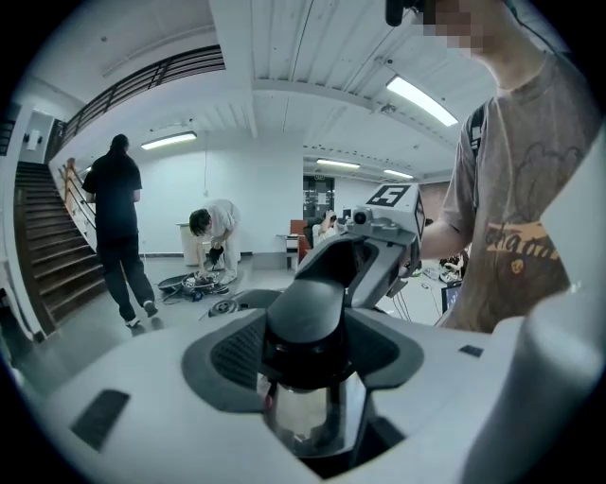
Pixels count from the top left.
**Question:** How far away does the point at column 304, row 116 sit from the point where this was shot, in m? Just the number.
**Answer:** 2.06

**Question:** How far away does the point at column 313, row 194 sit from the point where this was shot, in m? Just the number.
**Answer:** 5.44

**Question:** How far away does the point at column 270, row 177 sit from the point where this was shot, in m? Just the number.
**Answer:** 2.66

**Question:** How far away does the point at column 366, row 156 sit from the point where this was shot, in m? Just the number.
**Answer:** 3.61

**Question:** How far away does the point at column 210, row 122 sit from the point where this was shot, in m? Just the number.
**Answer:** 1.88

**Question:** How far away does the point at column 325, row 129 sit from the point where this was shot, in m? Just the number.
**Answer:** 2.43

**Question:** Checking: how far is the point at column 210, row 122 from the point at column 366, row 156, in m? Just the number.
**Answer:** 3.97

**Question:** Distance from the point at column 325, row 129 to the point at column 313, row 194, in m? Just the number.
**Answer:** 3.04

